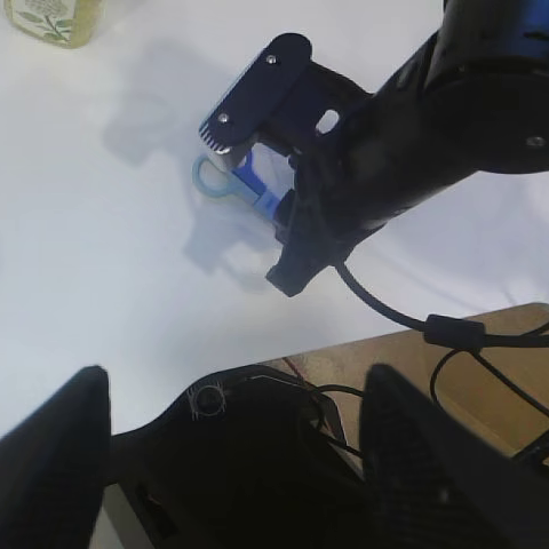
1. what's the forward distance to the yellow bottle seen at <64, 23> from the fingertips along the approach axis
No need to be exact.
about 12 in
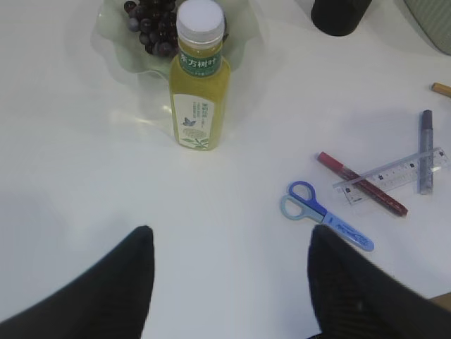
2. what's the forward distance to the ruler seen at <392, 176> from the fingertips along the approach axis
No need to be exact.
about 13 in
